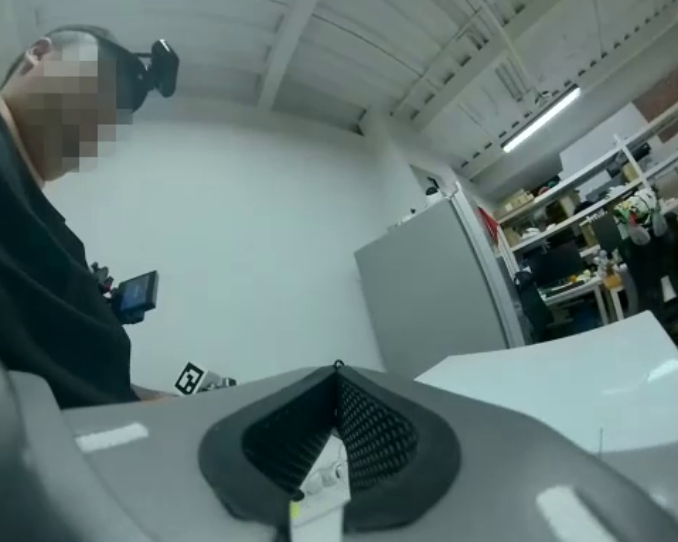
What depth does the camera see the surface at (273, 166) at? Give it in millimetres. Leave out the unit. 1106
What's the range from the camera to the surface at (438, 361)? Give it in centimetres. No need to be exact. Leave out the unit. 69
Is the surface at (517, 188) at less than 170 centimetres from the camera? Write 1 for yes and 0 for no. 0
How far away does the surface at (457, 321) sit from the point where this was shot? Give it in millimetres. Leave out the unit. 642
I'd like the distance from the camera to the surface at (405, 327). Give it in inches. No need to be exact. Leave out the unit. 31
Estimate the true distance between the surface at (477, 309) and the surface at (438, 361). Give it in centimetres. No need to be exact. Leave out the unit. 24
